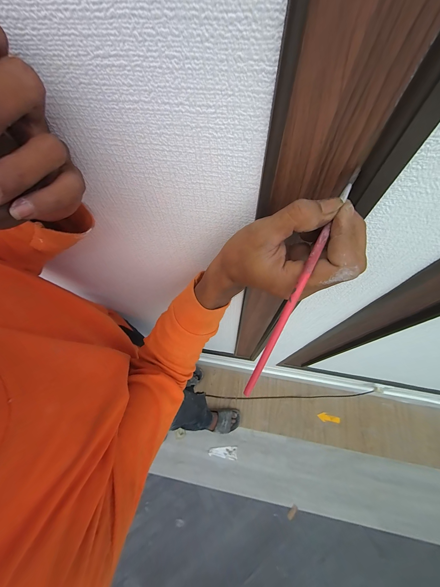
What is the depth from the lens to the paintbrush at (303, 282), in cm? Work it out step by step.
Opposite edges: (356, 169), (246, 396)
Real size parallel to the image plane ≈ 18.8 cm
Size in pixels = √((356 - 246)² + (396 - 169)²) = 252 px
Focal length ≈ 220 px
Depth = focal length · real size / size in pixels = 220 · 18.8 / 252 = 16.4 cm
